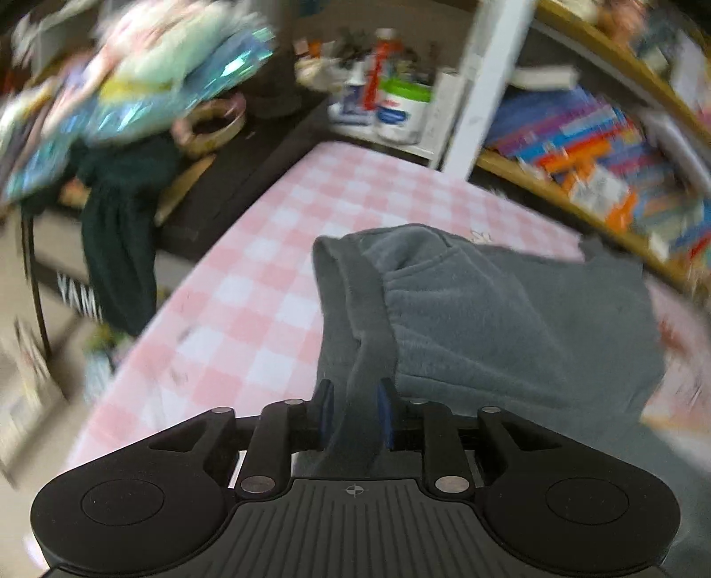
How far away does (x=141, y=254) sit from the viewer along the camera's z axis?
0.836 ft

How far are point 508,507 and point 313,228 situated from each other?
0.284 metres

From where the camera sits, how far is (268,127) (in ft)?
1.124

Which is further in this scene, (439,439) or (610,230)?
(610,230)

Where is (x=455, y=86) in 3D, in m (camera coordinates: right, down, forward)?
(0.153, -0.339, 0.413)

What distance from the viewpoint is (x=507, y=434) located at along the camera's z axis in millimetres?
77

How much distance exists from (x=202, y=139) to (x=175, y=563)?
374 mm

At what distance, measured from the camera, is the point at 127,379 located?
0.552 ft

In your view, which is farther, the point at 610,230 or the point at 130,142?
the point at 610,230

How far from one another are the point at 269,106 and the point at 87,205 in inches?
9.40

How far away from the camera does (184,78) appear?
0.888 feet

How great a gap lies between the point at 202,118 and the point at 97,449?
36.6cm

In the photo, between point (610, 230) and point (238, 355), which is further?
point (610, 230)

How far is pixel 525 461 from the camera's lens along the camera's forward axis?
6.2cm

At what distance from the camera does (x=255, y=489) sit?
0.057 meters

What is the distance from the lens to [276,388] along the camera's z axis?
0.193 m

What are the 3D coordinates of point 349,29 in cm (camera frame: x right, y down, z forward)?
(-1.3, -57.1, 50.4)

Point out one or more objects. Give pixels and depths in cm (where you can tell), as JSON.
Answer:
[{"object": "grey fleece garment", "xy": [489, 320]}, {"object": "pink-and-white checked bed cover", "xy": [249, 284], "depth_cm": 24.1}, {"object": "dark green garment", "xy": [116, 248], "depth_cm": 25.1}]
